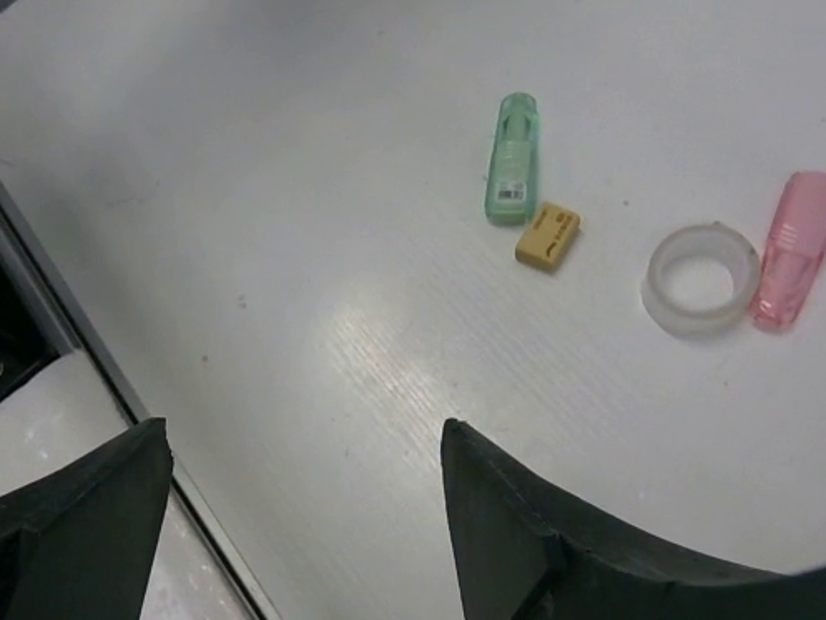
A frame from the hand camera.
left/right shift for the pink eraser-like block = Right 240 millimetres
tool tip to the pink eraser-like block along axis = 177 millimetres
